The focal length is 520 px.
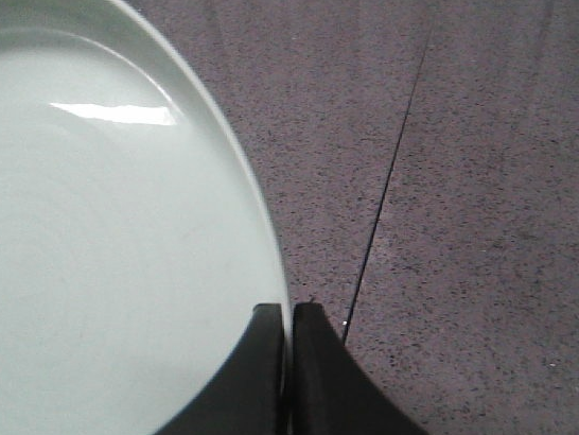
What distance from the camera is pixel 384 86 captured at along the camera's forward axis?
1.704 feet

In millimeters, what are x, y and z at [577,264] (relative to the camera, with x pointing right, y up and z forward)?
(184, -30, 339)

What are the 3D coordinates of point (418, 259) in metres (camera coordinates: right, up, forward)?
(0.086, -0.028, 0.354)

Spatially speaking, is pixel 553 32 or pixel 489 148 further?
pixel 553 32

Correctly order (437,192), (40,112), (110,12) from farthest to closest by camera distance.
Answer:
(437,192) → (40,112) → (110,12)

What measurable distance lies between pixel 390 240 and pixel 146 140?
257 mm

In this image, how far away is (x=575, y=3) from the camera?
24.37 inches

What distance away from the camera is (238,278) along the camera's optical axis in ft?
0.444

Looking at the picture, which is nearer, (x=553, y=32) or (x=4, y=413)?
(x=4, y=413)

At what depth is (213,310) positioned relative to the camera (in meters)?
0.137

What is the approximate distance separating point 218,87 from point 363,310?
1.035 ft

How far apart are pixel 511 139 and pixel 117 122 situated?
0.380 m

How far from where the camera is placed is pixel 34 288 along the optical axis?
0.148 meters

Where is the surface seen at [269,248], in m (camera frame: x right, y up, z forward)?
(-0.005, -0.008, 0.131)

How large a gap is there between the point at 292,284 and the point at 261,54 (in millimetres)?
338

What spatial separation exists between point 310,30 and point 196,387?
0.564 metres

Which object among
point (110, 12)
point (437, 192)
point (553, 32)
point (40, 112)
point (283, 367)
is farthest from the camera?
point (553, 32)

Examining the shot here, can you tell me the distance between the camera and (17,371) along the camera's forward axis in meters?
0.149

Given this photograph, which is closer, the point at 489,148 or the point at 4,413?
the point at 4,413

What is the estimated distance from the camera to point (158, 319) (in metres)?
0.140

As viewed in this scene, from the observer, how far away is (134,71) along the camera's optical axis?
138 millimetres

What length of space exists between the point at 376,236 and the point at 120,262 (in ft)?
0.832

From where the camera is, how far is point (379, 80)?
0.529 m
